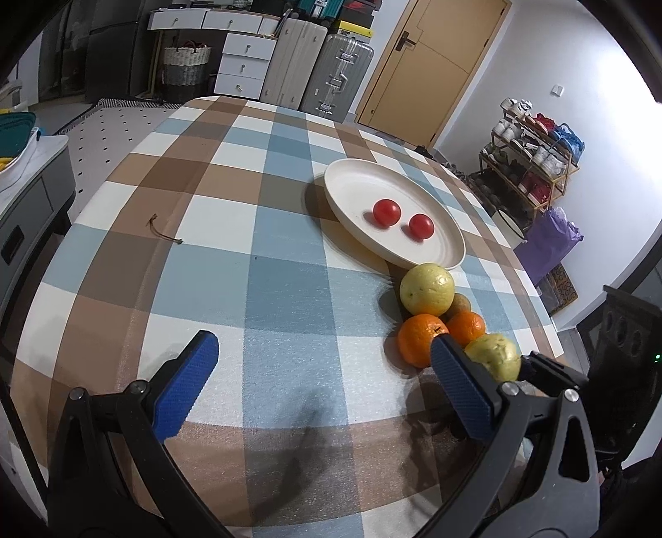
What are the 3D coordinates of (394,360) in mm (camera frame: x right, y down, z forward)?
(54, 78, 180)

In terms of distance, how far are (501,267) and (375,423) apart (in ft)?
1.188

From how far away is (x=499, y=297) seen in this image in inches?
11.72

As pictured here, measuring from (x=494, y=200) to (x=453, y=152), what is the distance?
3.300 ft

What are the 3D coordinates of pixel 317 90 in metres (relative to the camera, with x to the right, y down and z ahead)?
(-0.049, -1.167, 1.481)

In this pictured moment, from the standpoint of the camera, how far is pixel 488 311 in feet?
0.872

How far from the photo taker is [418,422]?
0.148 m

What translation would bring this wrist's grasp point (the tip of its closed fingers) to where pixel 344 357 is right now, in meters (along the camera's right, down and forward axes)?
(0.014, 0.034, 0.037)

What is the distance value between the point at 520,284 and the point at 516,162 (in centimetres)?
154.1

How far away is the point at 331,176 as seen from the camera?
288 millimetres

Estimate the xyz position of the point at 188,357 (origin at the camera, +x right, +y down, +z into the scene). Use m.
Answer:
(-0.054, 0.039, 0.085)

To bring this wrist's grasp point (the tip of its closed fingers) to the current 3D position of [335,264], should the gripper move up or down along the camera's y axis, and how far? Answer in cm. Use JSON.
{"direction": "up", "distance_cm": 3.0}

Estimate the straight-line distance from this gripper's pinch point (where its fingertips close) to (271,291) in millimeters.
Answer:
65

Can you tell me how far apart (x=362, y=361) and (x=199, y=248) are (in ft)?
0.490

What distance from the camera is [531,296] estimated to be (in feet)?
1.153

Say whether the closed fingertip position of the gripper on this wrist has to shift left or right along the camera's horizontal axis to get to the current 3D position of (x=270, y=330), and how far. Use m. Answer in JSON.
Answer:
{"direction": "left", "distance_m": 0.035}

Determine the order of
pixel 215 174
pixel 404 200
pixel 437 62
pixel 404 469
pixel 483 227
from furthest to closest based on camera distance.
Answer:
pixel 437 62, pixel 483 227, pixel 404 200, pixel 215 174, pixel 404 469

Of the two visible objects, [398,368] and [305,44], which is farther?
[305,44]

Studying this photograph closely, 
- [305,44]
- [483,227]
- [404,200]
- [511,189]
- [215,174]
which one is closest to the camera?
[215,174]

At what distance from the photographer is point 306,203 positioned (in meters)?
0.269

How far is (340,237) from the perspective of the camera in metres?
0.252

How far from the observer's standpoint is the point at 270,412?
0.413ft

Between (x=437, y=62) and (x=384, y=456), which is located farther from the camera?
(x=437, y=62)

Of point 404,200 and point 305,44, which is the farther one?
point 305,44

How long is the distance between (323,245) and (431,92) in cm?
252.5

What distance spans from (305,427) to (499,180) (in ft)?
6.488

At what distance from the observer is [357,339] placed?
0.182 m
